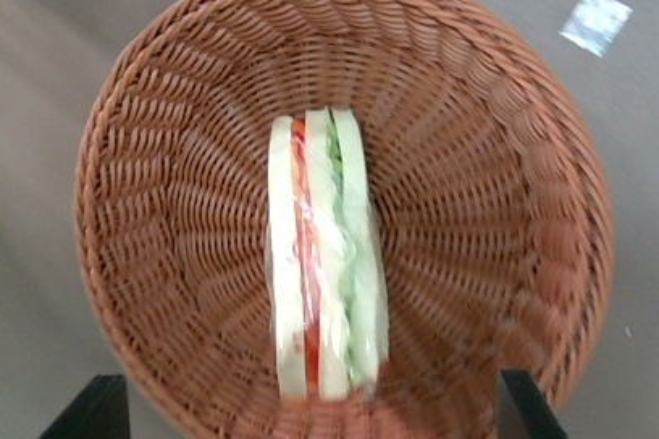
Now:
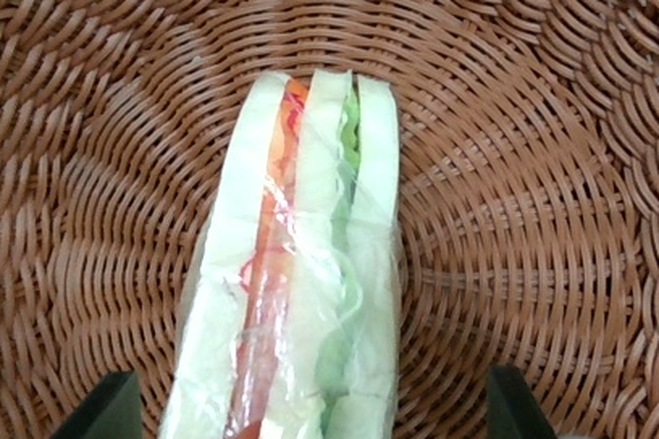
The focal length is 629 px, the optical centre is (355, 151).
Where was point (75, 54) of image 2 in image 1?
[156, 125]
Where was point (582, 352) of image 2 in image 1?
[498, 239]
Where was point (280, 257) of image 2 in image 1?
[310, 236]
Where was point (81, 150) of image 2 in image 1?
[174, 178]
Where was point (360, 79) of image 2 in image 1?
[334, 112]
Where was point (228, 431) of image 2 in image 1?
[305, 325]
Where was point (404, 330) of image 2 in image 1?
[393, 248]
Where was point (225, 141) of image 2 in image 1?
[262, 157]
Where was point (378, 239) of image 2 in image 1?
[360, 214]
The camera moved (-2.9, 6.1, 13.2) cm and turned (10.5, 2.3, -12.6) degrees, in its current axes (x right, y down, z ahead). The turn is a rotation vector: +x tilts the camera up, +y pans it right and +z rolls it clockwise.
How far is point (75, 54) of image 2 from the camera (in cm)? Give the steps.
Same point in image 1: (156, 125)
Lens distortion: small
Corrected for the turn = (156, 125) rotated by (-10.5, -2.3, 12.6) degrees = (125, 194)
Shift in y = 194 - 54 = 140 px
Pixels from centre = 194 - 151 = 43 px
Depth = (focal length × move down - pixels from centre × move ahead) / shift = (629 × 6.1 - 43 × 13.2) / 140 = (3836.9 - 567.6) / 140 = 3269.3 / 140 = 23.4 cm
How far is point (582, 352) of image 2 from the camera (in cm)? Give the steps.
Same point in image 1: (498, 239)
Lens distortion: small
Corrected for the turn = (498, 239) rotated by (-10.5, -2.3, 12.6) degrees = (442, 387)
Shift in x = 442 - 582 = -140 px
Pixels from centre = 442 - 355 = 87 px
Depth = (focal length × move right - pixels from centre × move ahead) / shift = (629 × (-2.9) - 87 × 13.2) / (-140) = (-1824.1 - 1148.4) / (-140) = -2972.5 / (-140) = 21.2 cm
